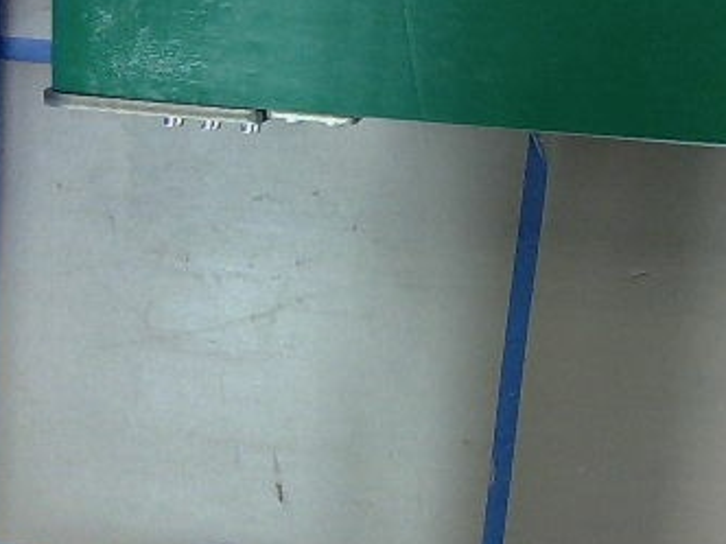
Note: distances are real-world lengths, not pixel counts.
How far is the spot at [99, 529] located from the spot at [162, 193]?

Around 166 mm.

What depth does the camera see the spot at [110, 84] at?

I'd say 374 mm.

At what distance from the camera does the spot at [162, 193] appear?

About 459 mm from the camera.

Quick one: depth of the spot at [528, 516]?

Its depth is about 484 mm.

